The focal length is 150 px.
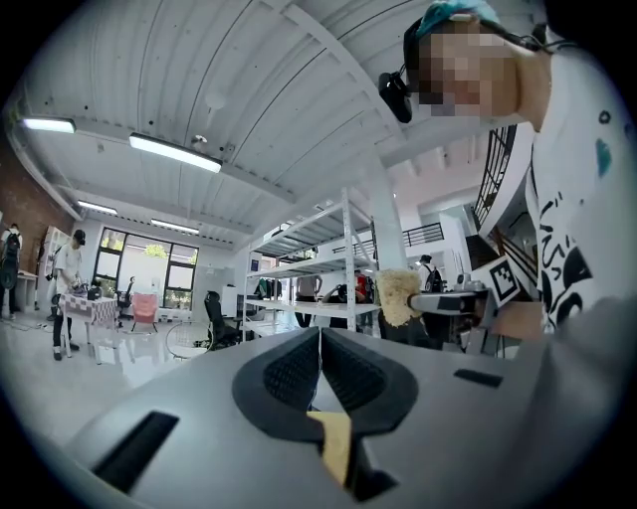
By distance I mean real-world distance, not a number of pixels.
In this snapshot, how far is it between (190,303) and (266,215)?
3.702 meters

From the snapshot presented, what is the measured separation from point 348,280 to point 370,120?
5.916ft

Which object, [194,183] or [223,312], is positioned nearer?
[194,183]

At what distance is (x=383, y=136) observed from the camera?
1.523m

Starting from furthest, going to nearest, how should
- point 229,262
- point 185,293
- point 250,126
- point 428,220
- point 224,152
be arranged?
point 428,220 > point 229,262 > point 185,293 > point 224,152 > point 250,126

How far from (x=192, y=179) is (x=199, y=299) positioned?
3.665 meters

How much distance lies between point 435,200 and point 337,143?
731.0 centimetres

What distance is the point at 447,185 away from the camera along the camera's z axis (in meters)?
5.570

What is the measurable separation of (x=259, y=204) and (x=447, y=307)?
11.266 feet

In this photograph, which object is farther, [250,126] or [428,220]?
[428,220]

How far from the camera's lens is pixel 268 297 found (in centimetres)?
584.1

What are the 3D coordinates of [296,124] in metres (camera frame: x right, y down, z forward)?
(-0.252, -1.514, 1.422)

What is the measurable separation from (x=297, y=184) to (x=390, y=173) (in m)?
5.853

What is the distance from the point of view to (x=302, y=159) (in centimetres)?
196.1

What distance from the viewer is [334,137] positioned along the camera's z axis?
1604mm

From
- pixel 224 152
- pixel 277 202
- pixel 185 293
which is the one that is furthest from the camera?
pixel 185 293

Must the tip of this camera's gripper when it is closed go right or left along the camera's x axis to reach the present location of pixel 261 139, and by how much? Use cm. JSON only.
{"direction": "left", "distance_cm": 72.9}

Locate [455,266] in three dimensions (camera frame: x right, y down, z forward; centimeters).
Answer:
(455.0, 42.2, 394.1)

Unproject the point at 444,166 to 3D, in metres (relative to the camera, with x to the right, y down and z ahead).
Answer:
(5.989, -4.167, 5.247)

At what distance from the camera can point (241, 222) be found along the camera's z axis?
3.799m

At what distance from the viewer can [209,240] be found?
14.674ft

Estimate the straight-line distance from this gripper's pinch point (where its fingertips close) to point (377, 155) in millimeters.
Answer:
2061

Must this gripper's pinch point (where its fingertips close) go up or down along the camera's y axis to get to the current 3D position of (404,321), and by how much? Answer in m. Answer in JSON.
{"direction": "down", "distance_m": 0.046}

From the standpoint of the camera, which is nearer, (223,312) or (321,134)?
(321,134)

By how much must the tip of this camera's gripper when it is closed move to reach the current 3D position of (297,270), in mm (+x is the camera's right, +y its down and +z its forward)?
(-275, 163, 1811)

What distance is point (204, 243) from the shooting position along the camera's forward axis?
433.2 centimetres

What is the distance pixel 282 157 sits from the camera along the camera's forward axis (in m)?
1.900
